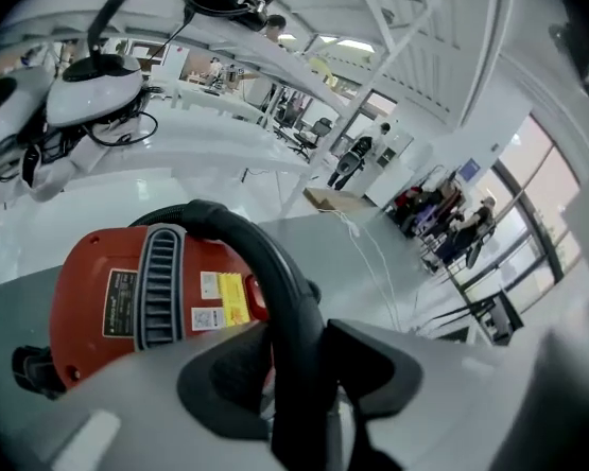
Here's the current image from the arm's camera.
Q1. distance camera the spot at (x=225, y=137)
Report lengths in meters. No need to be exact.
A1. Relative to the camera, the spot at (x=225, y=137) sits at a depth of 0.6 meters.

Q2. Say which is more distant from the camera: the spot at (x=201, y=325) or the spot at (x=420, y=309).
A2. Given the spot at (x=201, y=325) and the spot at (x=420, y=309), the farther one from the lens is the spot at (x=420, y=309).

Q3. I'd like the distance from the camera to the spot at (x=425, y=171). Report lengths in meters. No need to be exact.
A3. From the viewpoint of this photo, the spot at (x=425, y=171) is 2.7 meters away.

Q4. In three-dimensional space, how far apart are the spot at (x=402, y=132) and the spot at (x=420, y=309) in meters? No need to be exact.
A4. Measured point to point, the spot at (x=402, y=132) and the spot at (x=420, y=309) are 3.4 meters apart.

Q5. Depth estimate for the spot at (x=425, y=173), please. Report lengths in meters. No need to be exact.
A5. Relative to the camera, the spot at (x=425, y=173) sits at a depth of 2.7 meters.

Q6. What's the camera depth reading for the spot at (x=379, y=210) in meters? No need to be exact.
A6. From the look of it, the spot at (x=379, y=210) is 3.0 meters from the camera.

